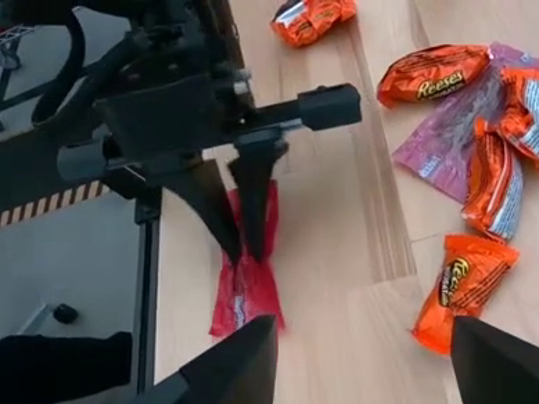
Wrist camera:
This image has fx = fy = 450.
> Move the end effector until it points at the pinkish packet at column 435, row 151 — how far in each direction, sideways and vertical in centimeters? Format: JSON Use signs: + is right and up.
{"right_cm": 6.1, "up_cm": 1.5}
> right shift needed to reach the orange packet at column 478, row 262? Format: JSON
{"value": true}
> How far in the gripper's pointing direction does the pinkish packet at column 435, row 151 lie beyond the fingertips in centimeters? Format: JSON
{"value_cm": 20.0}
